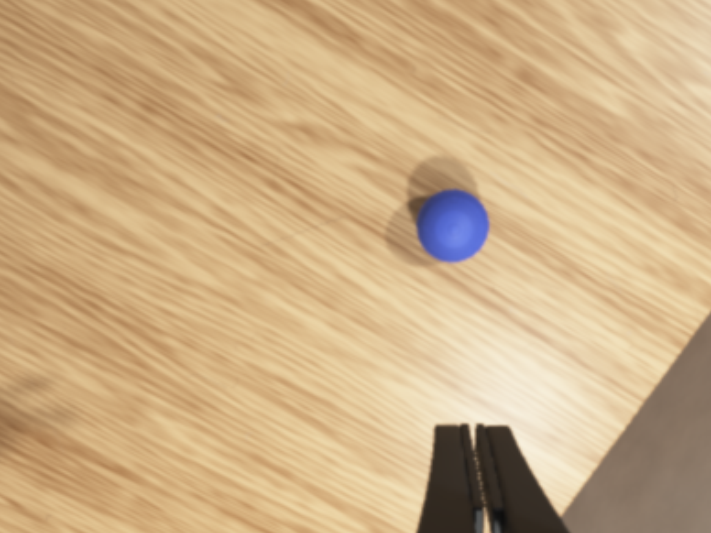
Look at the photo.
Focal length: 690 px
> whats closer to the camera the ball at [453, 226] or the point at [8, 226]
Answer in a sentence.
Comparing the ball at [453, 226] and the point at [8, 226], the smaller distance from the camera belongs to the ball at [453, 226].
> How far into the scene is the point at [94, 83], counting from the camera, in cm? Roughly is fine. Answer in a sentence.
The point at [94, 83] lies at roughly 41 centimeters from the camera.
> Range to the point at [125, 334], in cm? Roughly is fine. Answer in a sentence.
The z-distance from the camera to the point at [125, 334] is 43 centimeters.
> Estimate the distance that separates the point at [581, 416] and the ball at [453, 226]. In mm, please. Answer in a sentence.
Measured in 3D, the distance from the point at [581, 416] to the ball at [453, 226] is 151 millimeters.
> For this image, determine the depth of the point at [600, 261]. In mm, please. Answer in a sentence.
The z-distance from the camera to the point at [600, 261] is 396 millimeters.
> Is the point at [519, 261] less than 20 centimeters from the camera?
no
